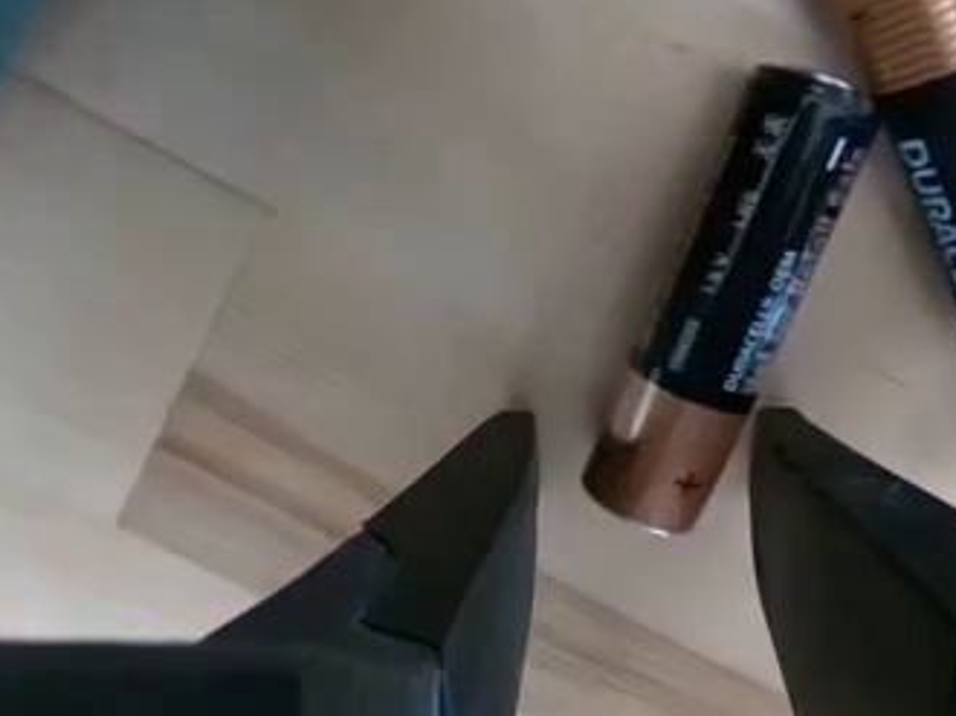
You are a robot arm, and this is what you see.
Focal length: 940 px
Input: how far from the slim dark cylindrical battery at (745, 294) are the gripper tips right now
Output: Distance is 28 mm.
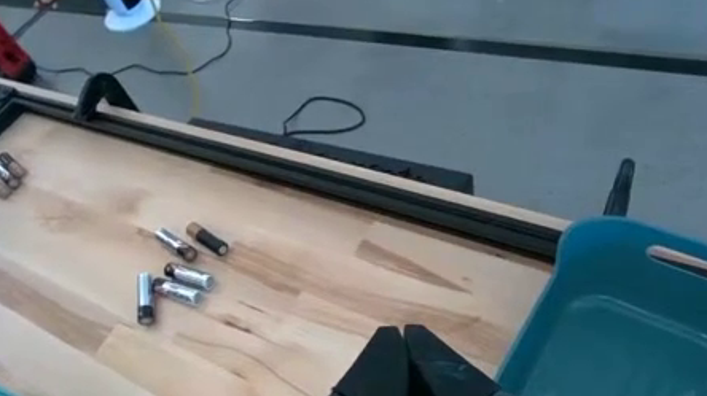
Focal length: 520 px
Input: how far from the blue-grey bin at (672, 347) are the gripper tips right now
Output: Distance is 325 mm.
